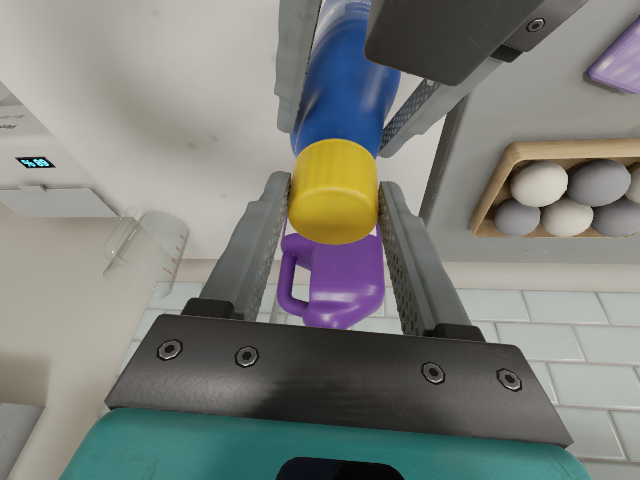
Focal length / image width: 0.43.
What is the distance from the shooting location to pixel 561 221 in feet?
1.484

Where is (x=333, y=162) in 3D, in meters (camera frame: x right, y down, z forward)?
(0.007, -0.038, 0.143)

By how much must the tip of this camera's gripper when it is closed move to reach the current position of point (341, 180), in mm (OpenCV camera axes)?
(2, 1, -29)

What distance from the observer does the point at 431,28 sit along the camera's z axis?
70 mm

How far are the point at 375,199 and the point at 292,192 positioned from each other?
0.042 metres

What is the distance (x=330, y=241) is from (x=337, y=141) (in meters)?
0.056

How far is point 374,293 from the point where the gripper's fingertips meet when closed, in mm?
251

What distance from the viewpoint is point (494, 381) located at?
0.186 ft

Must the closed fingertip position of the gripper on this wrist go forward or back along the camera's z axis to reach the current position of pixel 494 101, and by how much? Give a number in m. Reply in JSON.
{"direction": "forward", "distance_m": 0.197}

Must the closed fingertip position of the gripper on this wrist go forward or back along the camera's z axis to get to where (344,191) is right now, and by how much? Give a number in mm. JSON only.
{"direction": "back", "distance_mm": 31}

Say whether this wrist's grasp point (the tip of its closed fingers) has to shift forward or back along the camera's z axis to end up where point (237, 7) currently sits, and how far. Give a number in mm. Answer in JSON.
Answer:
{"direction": "forward", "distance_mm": 137}

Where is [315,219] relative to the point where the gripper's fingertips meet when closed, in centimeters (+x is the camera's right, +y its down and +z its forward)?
(-1.0, 1.8, -1.1)

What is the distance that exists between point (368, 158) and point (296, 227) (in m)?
0.054

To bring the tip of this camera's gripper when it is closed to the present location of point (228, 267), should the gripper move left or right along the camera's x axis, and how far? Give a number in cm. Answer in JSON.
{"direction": "left", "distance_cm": 3.7}

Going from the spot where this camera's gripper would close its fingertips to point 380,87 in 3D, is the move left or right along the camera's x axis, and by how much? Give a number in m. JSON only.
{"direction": "right", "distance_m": 0.027}

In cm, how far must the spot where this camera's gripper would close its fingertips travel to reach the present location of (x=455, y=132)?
33.1

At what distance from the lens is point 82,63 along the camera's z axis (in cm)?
36.2

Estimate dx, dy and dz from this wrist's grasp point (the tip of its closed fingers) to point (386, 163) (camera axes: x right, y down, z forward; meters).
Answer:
(0.097, -0.092, 0.289)

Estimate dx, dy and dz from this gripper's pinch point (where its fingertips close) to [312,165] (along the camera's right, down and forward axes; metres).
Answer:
(-0.012, -0.009, -0.020)

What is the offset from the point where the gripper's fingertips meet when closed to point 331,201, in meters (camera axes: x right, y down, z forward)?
(-0.002, 0.010, -0.024)
